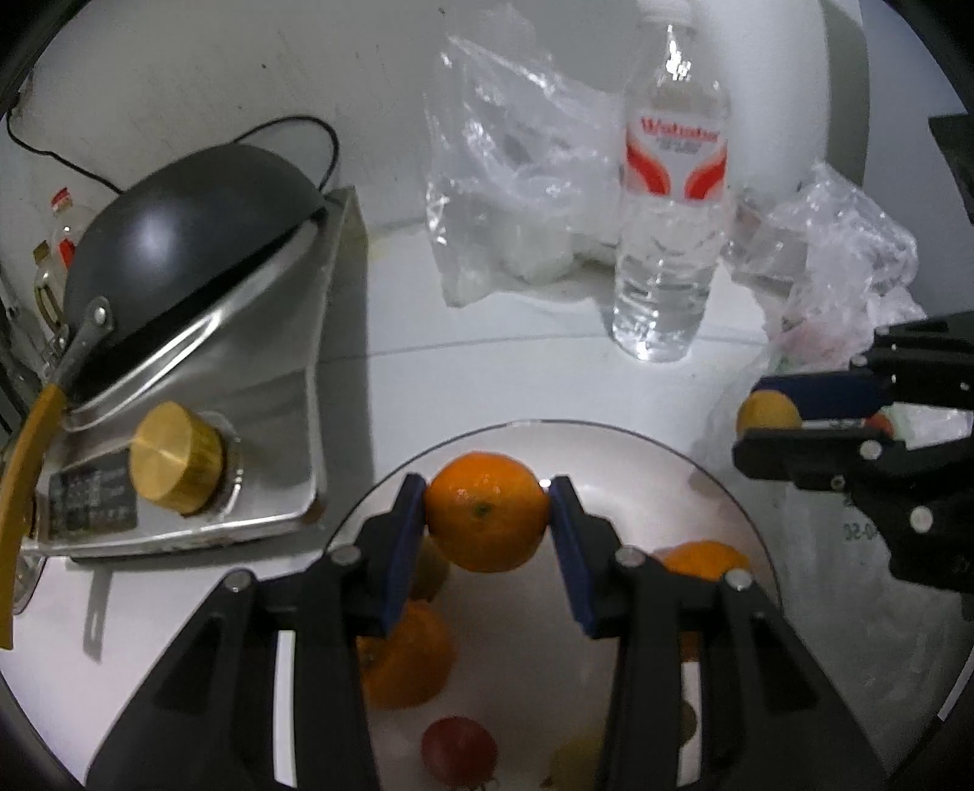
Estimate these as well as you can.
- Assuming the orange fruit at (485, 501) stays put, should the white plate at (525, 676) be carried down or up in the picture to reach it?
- Up.
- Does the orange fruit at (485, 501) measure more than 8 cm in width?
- No.
